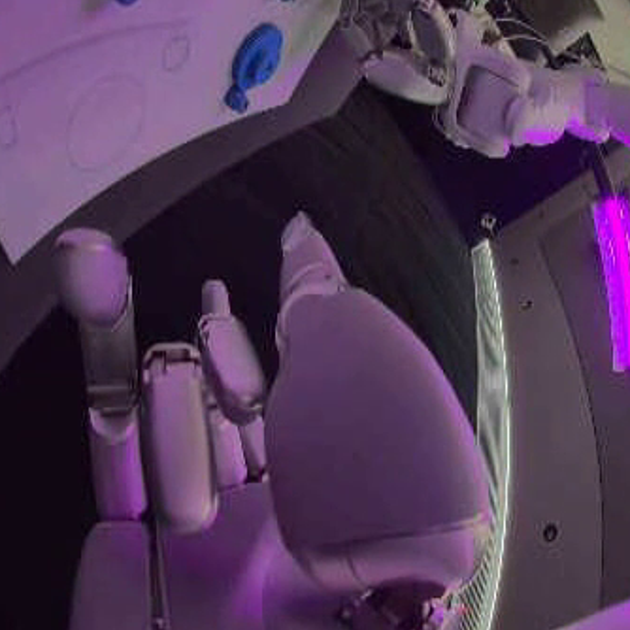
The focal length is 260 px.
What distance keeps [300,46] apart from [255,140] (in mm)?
166

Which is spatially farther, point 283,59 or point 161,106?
point 283,59

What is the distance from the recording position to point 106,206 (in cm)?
17.5

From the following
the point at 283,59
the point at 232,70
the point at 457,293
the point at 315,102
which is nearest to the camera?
the point at 232,70

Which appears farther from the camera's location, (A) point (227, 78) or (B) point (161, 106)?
(A) point (227, 78)

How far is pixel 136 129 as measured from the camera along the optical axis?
14.3cm

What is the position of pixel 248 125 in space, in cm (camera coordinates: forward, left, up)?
(32.3, 9.1, 22.2)

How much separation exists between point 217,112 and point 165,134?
72mm

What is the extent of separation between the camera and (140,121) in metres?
0.142

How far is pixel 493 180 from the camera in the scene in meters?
2.323

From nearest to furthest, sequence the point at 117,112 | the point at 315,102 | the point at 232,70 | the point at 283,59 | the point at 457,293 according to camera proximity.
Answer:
the point at 117,112 < the point at 232,70 < the point at 283,59 < the point at 315,102 < the point at 457,293

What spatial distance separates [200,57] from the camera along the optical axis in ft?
0.484

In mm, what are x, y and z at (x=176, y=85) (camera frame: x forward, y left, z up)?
(149, 102, 145)

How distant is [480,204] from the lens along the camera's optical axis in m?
2.445

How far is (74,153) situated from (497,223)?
11.014ft

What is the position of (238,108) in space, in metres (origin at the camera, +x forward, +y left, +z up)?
(0.225, 0.075, 0.174)

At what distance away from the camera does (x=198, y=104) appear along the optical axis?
7.50 inches

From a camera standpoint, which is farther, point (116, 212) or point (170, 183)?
point (170, 183)

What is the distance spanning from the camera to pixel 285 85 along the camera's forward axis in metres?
0.310

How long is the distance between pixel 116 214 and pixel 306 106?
417 millimetres

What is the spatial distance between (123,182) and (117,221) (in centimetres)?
4.3

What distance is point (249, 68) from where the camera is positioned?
19.4 cm

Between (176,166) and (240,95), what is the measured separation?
9.8 centimetres
